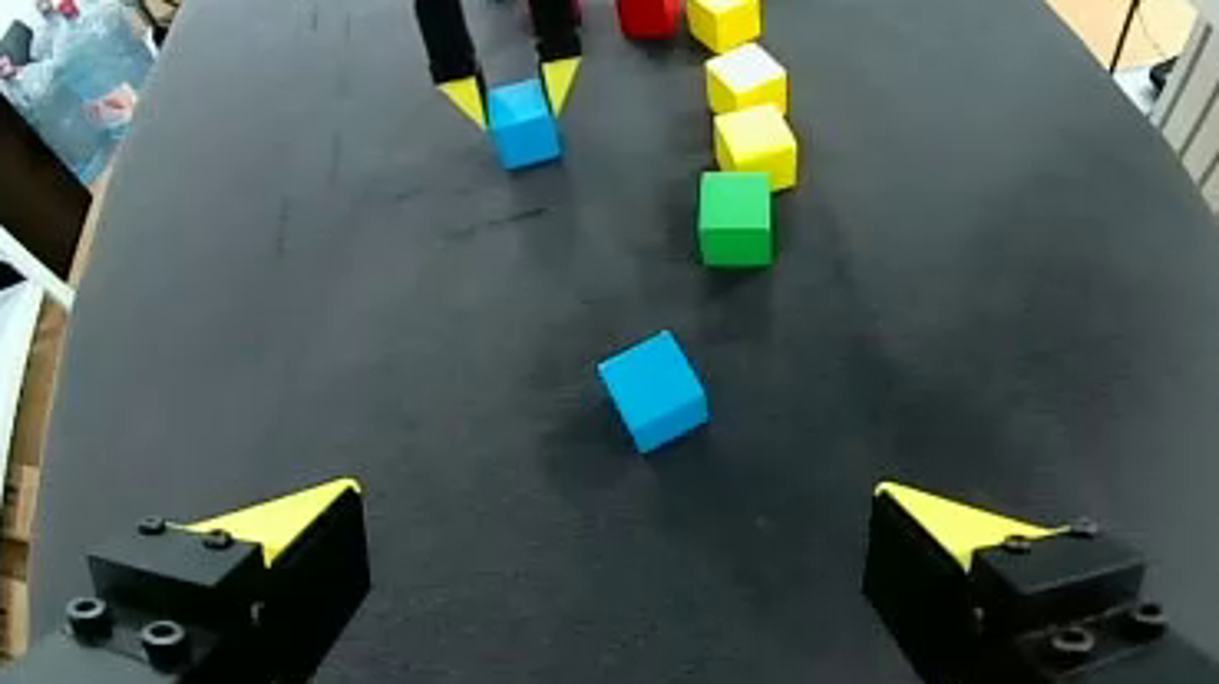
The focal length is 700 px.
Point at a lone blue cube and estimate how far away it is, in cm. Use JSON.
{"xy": [649, 391], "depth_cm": 24.8}
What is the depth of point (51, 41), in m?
1.586
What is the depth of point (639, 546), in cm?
24.2
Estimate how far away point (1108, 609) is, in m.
0.064
